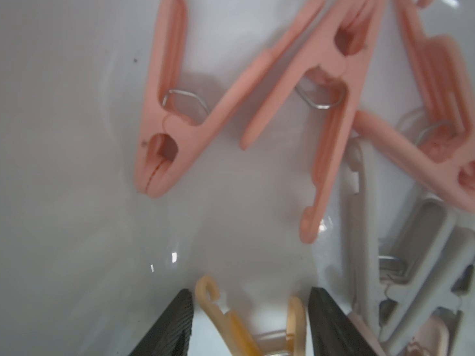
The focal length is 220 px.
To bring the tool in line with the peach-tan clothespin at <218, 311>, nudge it left.
